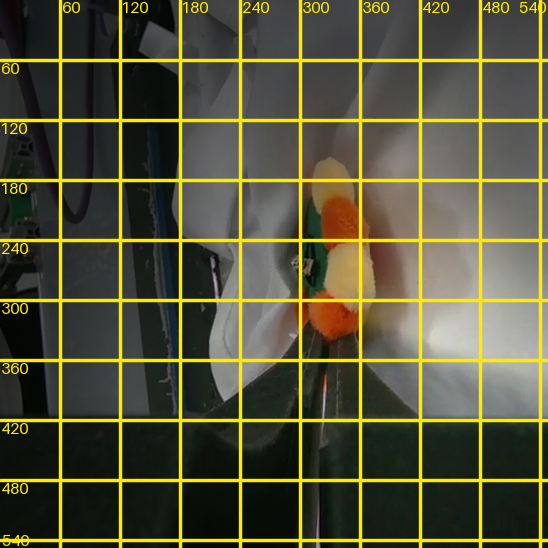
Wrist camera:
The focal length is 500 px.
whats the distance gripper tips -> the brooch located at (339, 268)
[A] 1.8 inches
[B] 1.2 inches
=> [B] 1.2 inches
